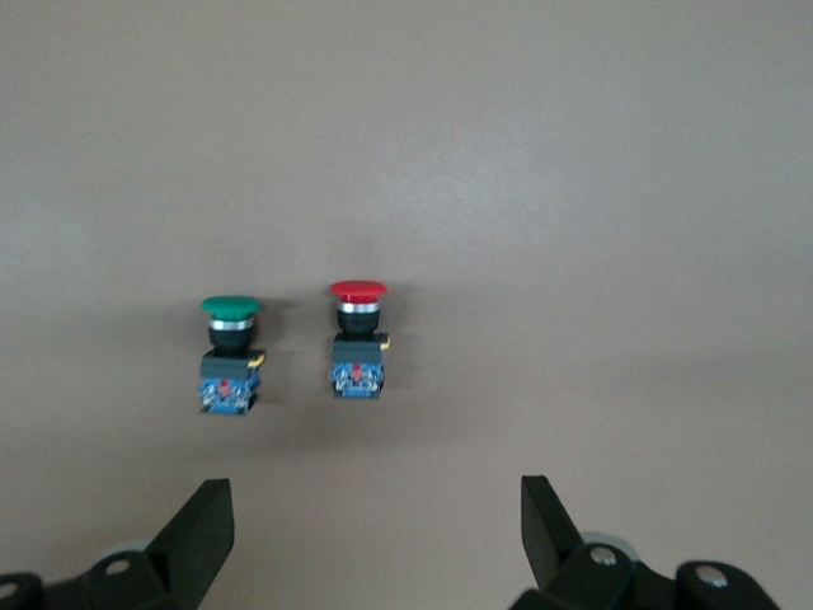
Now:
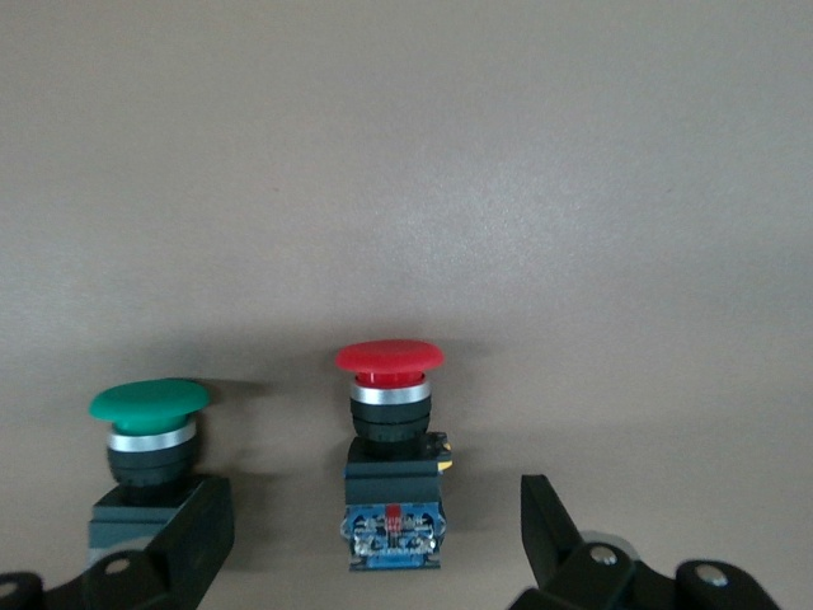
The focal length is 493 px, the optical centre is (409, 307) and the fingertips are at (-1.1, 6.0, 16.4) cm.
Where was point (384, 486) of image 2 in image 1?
[352, 354]
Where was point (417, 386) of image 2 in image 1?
[372, 304]
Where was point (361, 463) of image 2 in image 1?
[340, 342]
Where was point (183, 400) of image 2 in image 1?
[249, 305]
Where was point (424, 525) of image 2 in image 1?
[372, 375]
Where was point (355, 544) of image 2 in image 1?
[336, 384]
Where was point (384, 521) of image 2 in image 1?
[351, 372]
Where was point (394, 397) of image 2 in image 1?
[359, 309]
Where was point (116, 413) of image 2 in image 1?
[215, 308]
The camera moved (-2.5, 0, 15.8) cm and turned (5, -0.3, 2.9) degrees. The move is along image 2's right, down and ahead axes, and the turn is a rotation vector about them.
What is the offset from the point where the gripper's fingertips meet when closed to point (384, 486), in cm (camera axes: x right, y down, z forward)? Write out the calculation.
Same point in image 1: (352, 354)
Lens distortion: small
Without the rotation = (352, 354) rotated by (-5, 0.3, -2.9) degrees = (357, 401)
Disparity in y = 401 - 486 = -85 px
Pixels from centre = 401 - 307 = 94 px
Depth = (focal length * move down - pixels from centre * move ahead) / disparity = (493 * 0 - 94 * 15.8) / (-85) = (0 - 1485.2) / (-85) = -1485.2 / (-85) = 17.5 cm
Right of the camera = (x - centre x) * depth / focal length = (384 - 409) * 17.5 / 493 = -0.9 cm
Down from the camera = (y - centre y) * depth / focal length = (486 - 307) * 17.5 / 493 = 6.4 cm
From the fingertips = (right, down, depth) - fingertips = (-0.9, 6.4, 17.5) - (-1.1, 6.0, 16.4) = (0.2, 0.4, 1.1) cm
Between the fingers? maybe
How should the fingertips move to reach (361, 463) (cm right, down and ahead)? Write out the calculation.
Same point in image 1: (340, 342)
Lens distortion: small
Without the rotation = (340, 342) rotated by (-5, 0.3, -2.9) degrees = (345, 389)
Disparity in y = 389 - 463 = -74 px
Pixels from centre = 389 - 307 = 82 px
Depth = (focal length * move down - pixels from centre * move ahead) / disparity = (493 * 0 - 82 * 15.8) / (-74) = (0 - 1295.6) / (-74) = -1295.6 / (-74) = 17.5 cm
Right of the camera = (x - centre x) * depth / focal length = (361 - 409) * 17.5 / 493 = -1.7 cm
Down from the camera = (y - centre y) * depth / focal length = (463 - 307) * 17.5 / 493 = 5.5 cm
From the fingertips = (right, down, depth) - fingertips = (-1.7, 5.5, 17.5) - (-1.1, 6.0, 16.4) = (-0.6, -0.5, 1.1) cm
Between the fingers? maybe
